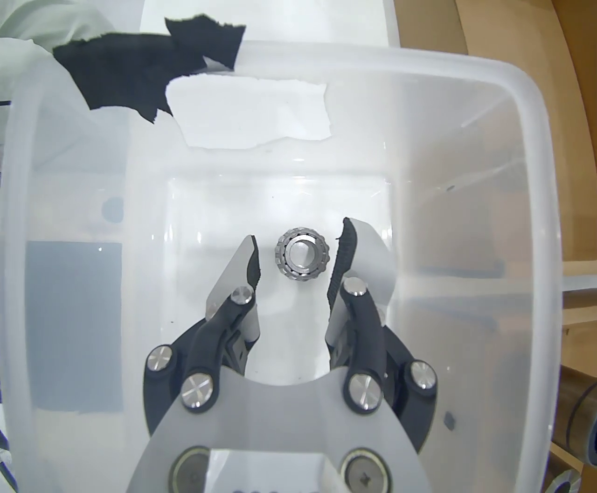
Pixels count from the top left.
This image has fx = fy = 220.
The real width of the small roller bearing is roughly 1.5 inches.
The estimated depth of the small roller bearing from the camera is 6.2 inches.
